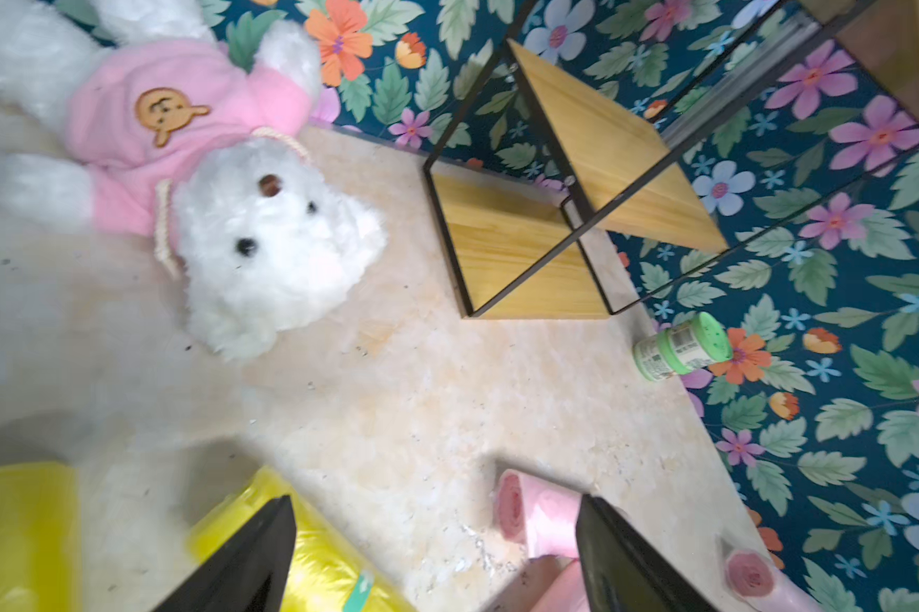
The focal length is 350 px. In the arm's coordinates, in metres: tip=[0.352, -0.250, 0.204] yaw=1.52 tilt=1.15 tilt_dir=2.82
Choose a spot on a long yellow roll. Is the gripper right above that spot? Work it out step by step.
Long yellow roll: pixel (338, 592)
Where the gripper would land: (312, 548)
Offset right in the picture ≈ 0.018 m
Offset up in the picture ≈ -0.019 m
Picture right, in the arm's axes = (cos(yaw), sin(yaw)) = (cos(1.52), sin(1.52)) = (0.051, 0.999)
Picture up, in the arm's axes = (-sin(yaw), cos(yaw)) = (-0.999, 0.051)
Move = offset right · picture right + offset up · picture up = 0.018 · (0.051, 0.999) + (-0.019) · (-0.999, 0.051) = (0.020, 0.017) m
Goal = tip + move = (0.352, -0.250) + (0.020, 0.017) = (0.372, -0.233) m
Length of the move = √(0.020² + 0.017²) = 0.026 m
Lined up (within 0.02 m)? 0.026 ≥ 0.02, so no
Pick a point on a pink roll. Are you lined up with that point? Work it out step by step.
Pink roll: pixel (534, 504)
Where the gripper would land: (312, 548)
Offset right in the picture ≈ 0.173 m
Offset up in the picture ≈ 0.034 m
Picture right, in the arm's axes = (cos(yaw), sin(yaw)) = (cos(1.52), sin(1.52)) = (0.051, 0.999)
Picture up, in the arm's axes = (-sin(yaw), cos(yaw)) = (-0.999, 0.051)
Move = offset right · picture right + offset up · picture up = 0.173 · (0.051, 0.999) + 0.034 · (-0.999, 0.051) = (-0.025, 0.175) m
Goal = tip + move = (0.352, -0.250) + (-0.025, 0.175) = (0.327, -0.075) m
Length of the move = √((-0.025)² + 0.175²) = 0.177 m
Lined up (within 0.02 m)? 0.177 ≥ 0.02, so no
